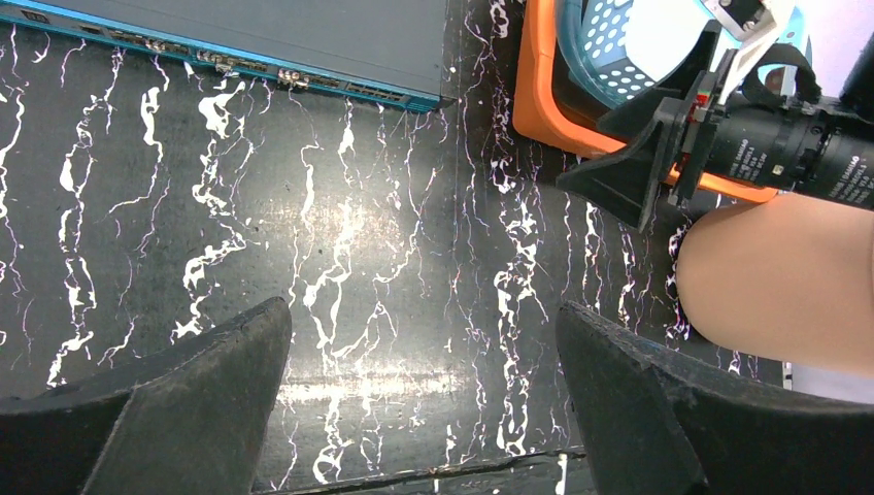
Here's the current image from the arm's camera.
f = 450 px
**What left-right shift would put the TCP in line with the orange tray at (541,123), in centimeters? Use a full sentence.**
The TCP must translate sideways to align with the orange tray at (541,123), by 11.5 cm to the right.

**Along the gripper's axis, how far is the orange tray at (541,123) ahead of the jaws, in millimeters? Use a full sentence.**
The forward distance from the fingertips along the tool axis to the orange tray at (541,123) is 304 mm.

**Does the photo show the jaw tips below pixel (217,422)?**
No.

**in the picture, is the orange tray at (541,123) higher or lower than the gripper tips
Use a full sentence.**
In the picture, the orange tray at (541,123) appears higher than the gripper tips.

